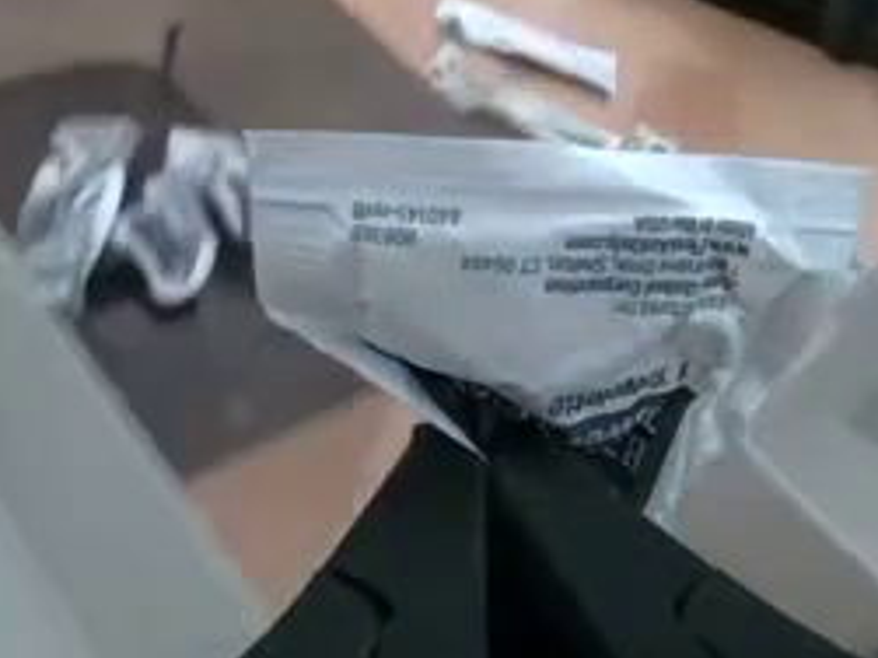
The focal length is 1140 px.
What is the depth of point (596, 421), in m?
0.104
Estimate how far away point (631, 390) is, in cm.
10.3
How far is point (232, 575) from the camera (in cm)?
21.4
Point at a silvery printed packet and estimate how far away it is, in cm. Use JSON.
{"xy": [529, 278], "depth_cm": 10.0}
